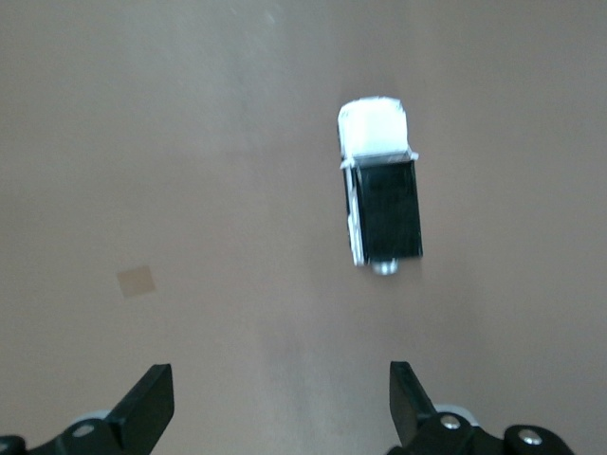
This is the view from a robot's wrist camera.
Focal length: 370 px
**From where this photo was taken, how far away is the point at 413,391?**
That's 4.8 inches.

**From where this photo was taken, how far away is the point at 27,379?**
That's 12.8 inches.

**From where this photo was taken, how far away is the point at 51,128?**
That's 12.1 inches.

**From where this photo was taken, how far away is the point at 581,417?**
That's 12.6 inches.

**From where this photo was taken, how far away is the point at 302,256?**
That's 12.3 inches.

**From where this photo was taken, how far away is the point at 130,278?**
That's 12.5 inches.

